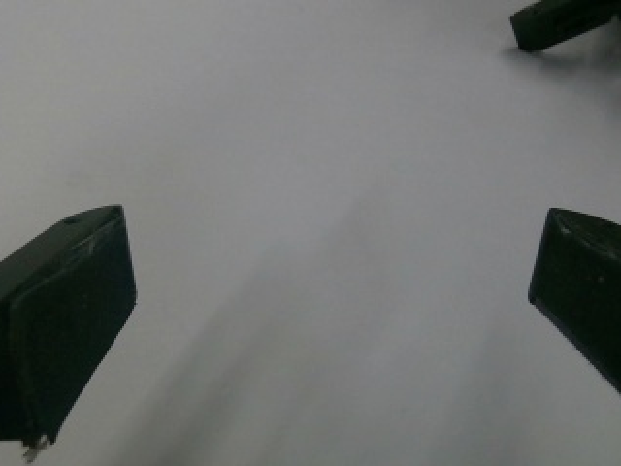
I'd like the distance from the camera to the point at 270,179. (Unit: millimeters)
Roughly 176 mm.
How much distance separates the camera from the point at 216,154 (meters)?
It's 0.179 m away.
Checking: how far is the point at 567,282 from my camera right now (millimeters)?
About 84 mm from the camera.
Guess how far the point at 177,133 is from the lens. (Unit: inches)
7.1 in.
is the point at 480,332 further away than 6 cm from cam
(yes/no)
yes
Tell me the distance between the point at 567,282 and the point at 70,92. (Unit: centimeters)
Roughly 20.0 cm in a straight line.
